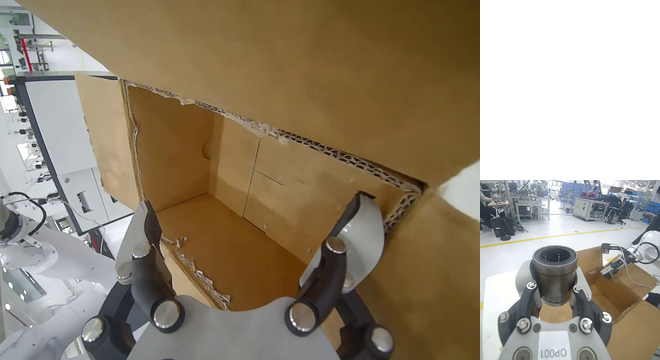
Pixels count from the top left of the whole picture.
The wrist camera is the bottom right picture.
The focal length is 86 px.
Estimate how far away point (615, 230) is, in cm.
384.5
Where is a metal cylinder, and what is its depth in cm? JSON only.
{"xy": [554, 268], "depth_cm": 8.2}
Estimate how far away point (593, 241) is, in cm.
270.5
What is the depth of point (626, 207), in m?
4.378
